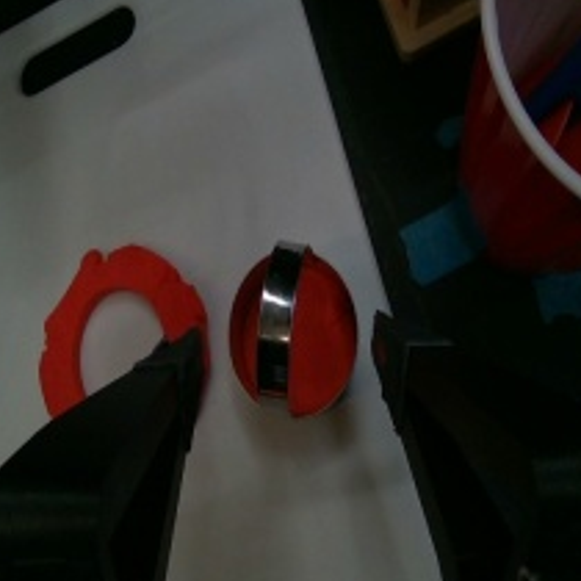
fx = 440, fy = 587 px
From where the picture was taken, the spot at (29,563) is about 6.8 cm away.
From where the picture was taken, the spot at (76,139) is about 25.1 cm away.
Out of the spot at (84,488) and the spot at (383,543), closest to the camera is the spot at (84,488).
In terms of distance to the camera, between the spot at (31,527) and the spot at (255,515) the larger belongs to the spot at (255,515).
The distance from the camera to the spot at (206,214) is 23.3 cm.
